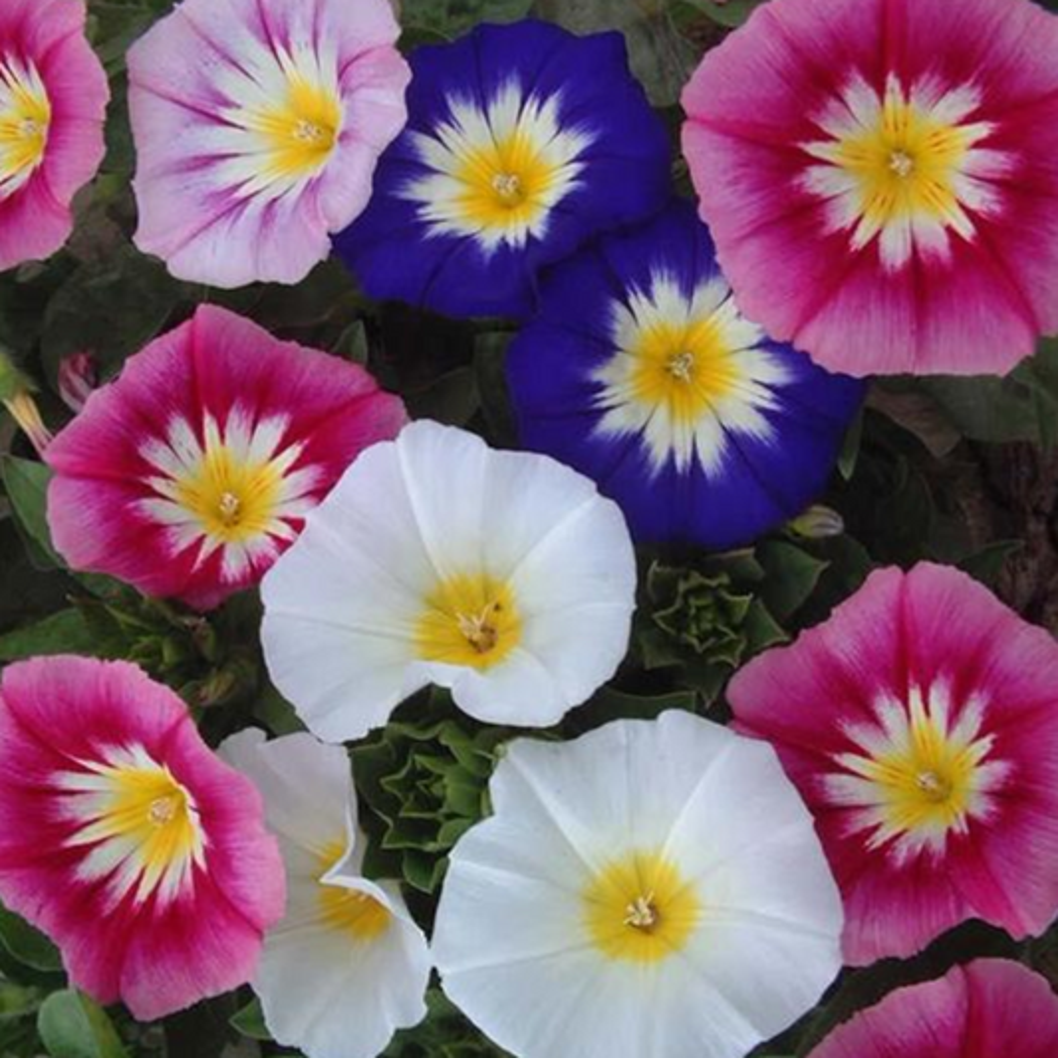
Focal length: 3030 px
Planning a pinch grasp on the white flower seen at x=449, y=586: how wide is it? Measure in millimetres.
approx. 37 mm

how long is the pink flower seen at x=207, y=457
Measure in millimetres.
approx. 37 mm

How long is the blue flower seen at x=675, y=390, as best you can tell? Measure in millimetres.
approx. 36 mm

